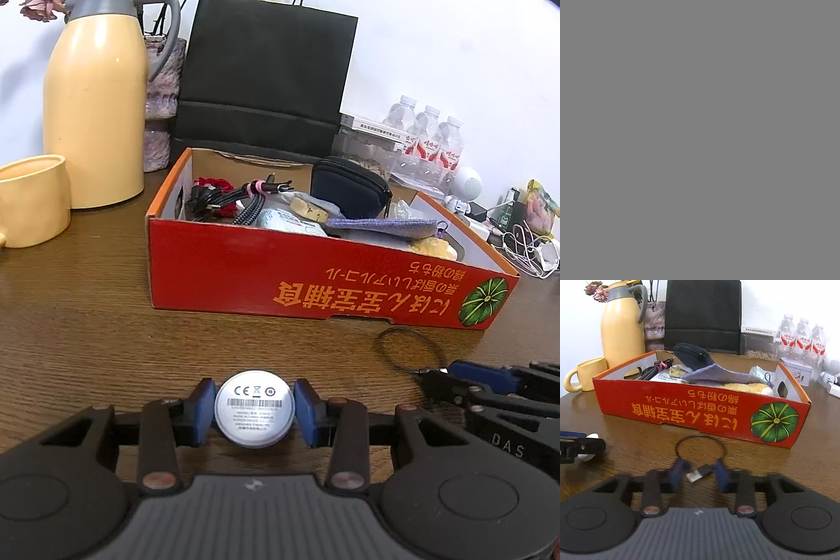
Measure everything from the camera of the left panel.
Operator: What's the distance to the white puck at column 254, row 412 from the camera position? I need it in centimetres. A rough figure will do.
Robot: 13 centimetres
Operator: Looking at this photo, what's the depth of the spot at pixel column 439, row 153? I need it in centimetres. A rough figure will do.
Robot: 59 centimetres
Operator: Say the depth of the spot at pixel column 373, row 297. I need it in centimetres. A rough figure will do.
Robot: 24 centimetres
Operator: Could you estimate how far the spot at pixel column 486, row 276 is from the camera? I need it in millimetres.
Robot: 243 millimetres
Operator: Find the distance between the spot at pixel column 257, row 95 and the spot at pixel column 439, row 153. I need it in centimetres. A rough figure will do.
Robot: 40 centimetres
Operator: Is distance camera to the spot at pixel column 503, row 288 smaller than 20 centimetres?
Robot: no
